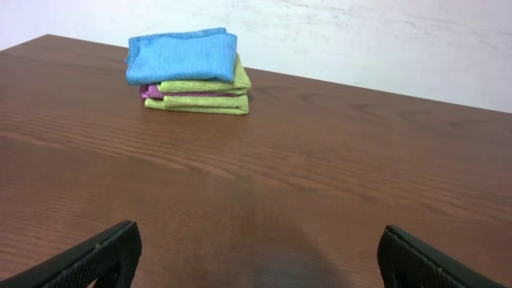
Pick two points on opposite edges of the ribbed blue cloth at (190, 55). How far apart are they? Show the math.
True size ≈ 17.0 cm
Endpoints: (127, 58), (235, 54)
Size in the image = √((235 - 127)² + (58 - 54)²) = 108 px
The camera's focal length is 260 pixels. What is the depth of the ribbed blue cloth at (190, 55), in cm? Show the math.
Distance = focal length · true size / size in the image = 260 · 17.0 / 108 = 40.9 cm
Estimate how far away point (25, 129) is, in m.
0.345
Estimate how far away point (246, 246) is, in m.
0.255
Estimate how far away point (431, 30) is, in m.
0.549
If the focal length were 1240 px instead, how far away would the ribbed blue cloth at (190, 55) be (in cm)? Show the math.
Distance = focal length · true size / size in the image = 1240 · 17.0 / 108 = 195.2 cm
